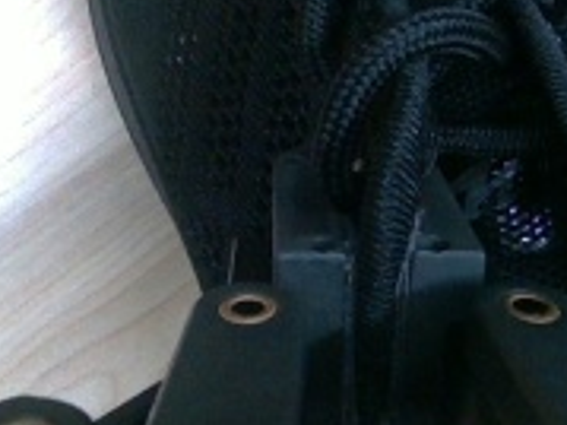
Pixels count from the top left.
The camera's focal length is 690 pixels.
> Which is the more faraway one, point (109, 379) or point (384, 137)?
Looks like point (109, 379).
> Which has more distance from the camera: point (495, 93) or point (305, 271)?
The farther one is point (495, 93).
> Give me the depth of point (296, 394).
6 centimetres, roughly.
> Verify: point (172, 96) has smaller depth from the camera than point (505, 99). (Y/N)
N.
> Let me check the distance from point (505, 99) to point (109, 379).
Around 12 centimetres, point to point.
